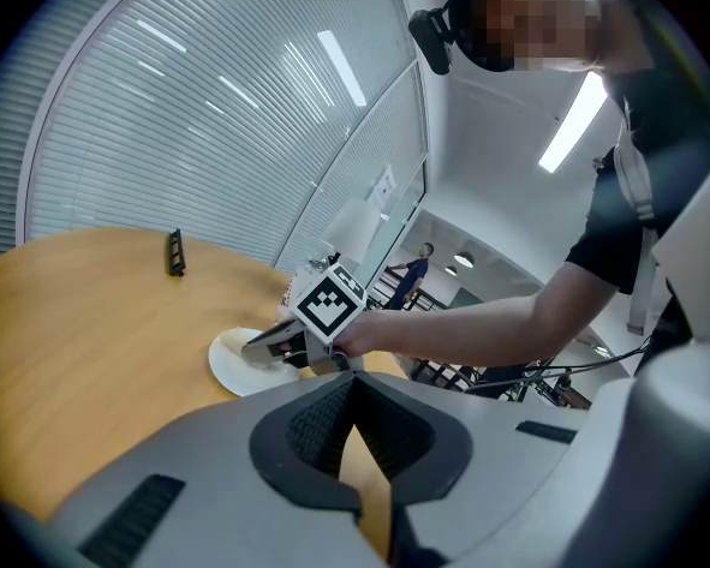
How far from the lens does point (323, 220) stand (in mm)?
1101

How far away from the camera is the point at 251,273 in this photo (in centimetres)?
57.2

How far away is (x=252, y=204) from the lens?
26.82 inches

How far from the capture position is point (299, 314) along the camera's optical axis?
202mm

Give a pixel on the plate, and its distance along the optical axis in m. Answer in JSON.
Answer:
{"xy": [226, 366], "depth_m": 0.228}

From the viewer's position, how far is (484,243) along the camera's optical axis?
2.28m

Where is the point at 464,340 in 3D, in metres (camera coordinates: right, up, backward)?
(0.139, -0.072, -0.207)

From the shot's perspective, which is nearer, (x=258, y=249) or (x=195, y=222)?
(x=195, y=222)

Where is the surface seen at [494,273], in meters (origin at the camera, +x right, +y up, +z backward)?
(3.123, 0.233, -3.511)

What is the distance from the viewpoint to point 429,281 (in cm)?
423.1

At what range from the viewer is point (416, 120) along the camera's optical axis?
1197mm

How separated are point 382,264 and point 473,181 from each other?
1956mm

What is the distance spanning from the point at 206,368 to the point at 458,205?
3097mm

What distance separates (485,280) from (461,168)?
2.52 meters

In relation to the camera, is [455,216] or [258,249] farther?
[455,216]

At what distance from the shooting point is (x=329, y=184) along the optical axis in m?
0.95

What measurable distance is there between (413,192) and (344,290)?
2.51 meters

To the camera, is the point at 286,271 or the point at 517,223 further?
the point at 517,223
